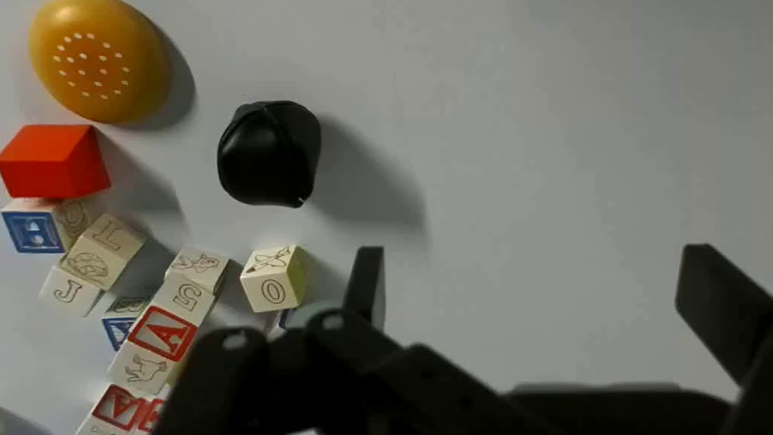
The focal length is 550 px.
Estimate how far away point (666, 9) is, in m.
0.29
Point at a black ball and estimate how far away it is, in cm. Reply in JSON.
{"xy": [268, 154], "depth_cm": 28.3}
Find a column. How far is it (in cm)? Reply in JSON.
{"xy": [165, 334], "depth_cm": 34.7}
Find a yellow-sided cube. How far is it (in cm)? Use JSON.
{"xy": [273, 278], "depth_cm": 34.0}
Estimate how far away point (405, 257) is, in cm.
37.3
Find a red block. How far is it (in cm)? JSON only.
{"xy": [52, 161], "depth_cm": 29.8}
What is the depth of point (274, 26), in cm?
29.7
